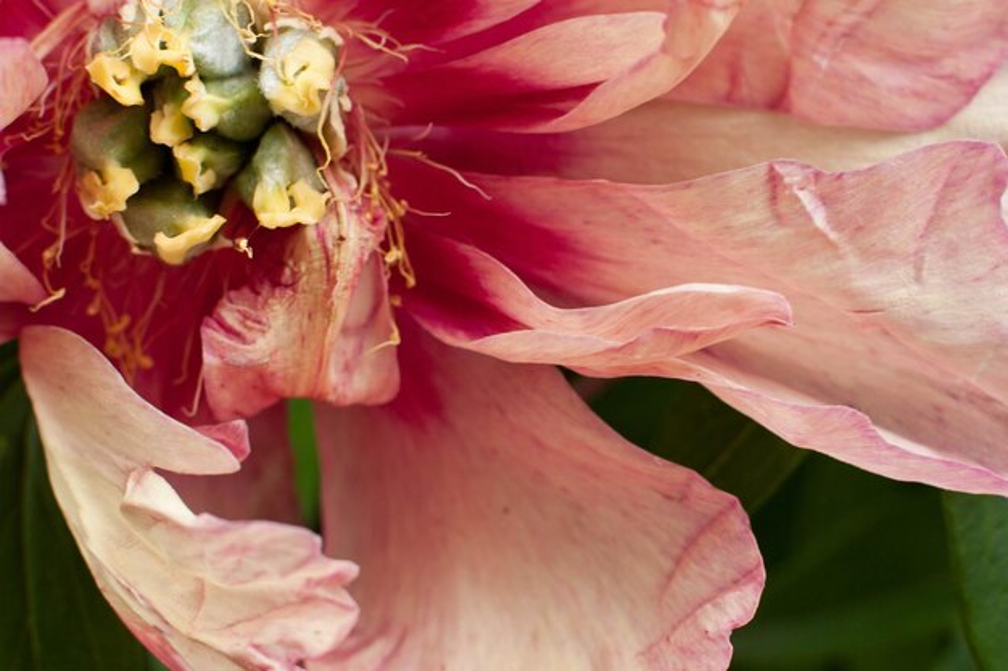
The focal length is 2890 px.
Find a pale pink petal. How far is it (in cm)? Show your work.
Location: (572, 333)
Edge pixels: (404, 298), (788, 321)
Size in pixels = √((788 − 404)² + (321 − 298)²) = 385 px
True size ≈ 4.9 cm
Depth = focal length × true size / size in pixels = 2890 × 4.9 / 385 = 36.8 cm
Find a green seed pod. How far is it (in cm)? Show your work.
Location: (111, 155)
Edge pixels: (107, 218), (115, 103)
Size in pixels = √((115 − 107)² + (218 − 103)²) = 115 px
True size ≈ 1.5 cm
Depth = focal length × true size / size in pixels = 2890 × 1.5 / 115 = 37.7 cm
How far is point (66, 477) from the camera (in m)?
0.372
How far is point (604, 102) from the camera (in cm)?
37.6
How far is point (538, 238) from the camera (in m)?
0.402
